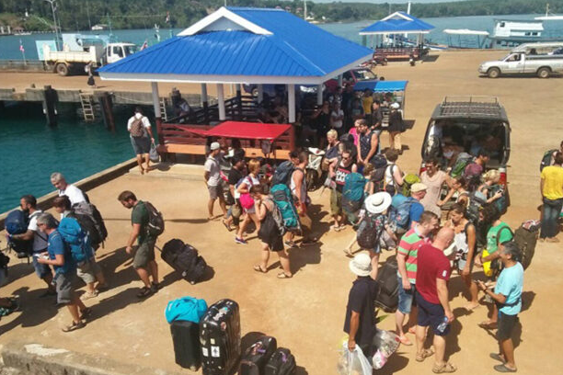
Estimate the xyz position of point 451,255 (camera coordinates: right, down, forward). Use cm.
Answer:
(240, 96, 644)

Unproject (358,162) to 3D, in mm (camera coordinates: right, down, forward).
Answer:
(1742, -576, 10286)

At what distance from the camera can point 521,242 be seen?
21.9 feet

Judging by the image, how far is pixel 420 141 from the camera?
15.7 metres

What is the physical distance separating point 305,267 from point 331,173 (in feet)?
7.13

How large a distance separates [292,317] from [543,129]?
14661 millimetres

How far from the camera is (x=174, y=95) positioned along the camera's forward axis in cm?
2381

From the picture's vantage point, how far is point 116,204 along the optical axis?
446 inches

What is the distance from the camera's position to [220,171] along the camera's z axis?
9798mm

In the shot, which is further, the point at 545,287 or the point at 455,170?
the point at 455,170

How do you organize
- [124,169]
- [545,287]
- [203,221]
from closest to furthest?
[545,287] → [203,221] → [124,169]

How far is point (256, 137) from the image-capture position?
12248 mm

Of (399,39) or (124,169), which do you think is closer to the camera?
(124,169)

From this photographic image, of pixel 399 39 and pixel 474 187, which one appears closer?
pixel 474 187

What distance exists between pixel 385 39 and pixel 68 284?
153 ft

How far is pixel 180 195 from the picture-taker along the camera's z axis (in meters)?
11.9

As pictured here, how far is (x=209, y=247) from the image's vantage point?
8.98 metres

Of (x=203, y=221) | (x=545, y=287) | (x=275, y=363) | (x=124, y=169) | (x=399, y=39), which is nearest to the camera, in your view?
(x=275, y=363)

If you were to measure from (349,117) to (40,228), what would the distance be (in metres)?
12.1

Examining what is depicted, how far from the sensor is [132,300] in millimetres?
7280

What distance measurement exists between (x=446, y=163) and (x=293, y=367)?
6536mm

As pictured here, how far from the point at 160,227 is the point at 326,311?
281cm

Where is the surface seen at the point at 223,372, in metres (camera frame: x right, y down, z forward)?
(-0.70, 2.22, 5.46)
